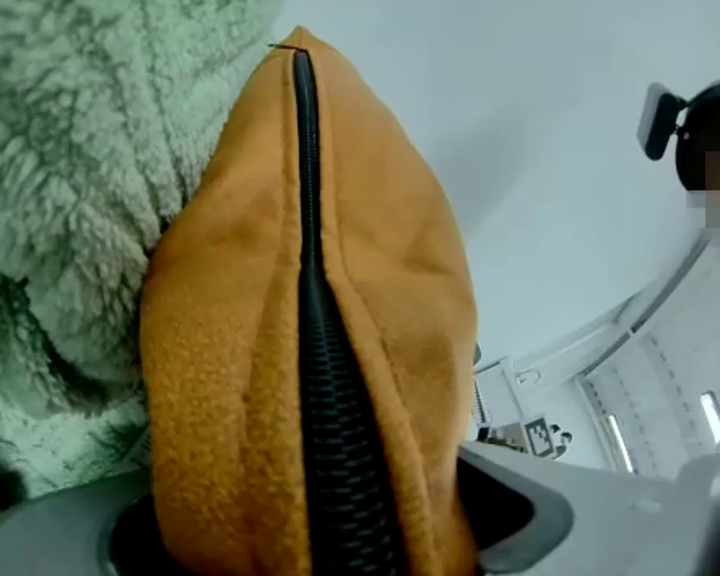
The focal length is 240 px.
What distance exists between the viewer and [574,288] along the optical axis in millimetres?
997

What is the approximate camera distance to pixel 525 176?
0.534m

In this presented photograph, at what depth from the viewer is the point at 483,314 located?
95.7cm

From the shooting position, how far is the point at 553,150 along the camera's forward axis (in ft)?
1.576

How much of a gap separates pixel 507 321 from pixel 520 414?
0.788 meters

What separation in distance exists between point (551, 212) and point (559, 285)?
1.663 feet

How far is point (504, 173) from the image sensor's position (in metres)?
0.524

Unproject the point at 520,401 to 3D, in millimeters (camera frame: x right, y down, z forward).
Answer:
(1080, 712, 1355)

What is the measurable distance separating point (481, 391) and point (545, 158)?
4.906 feet

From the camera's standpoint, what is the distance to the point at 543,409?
3.997 meters

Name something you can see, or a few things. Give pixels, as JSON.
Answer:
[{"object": "black zip", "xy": [329, 453]}]

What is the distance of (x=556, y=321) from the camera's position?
3.989 feet

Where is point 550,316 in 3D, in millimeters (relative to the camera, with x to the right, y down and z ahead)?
(1024, 120, 1139)

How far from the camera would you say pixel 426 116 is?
414 mm

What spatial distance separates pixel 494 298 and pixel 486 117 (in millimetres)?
656
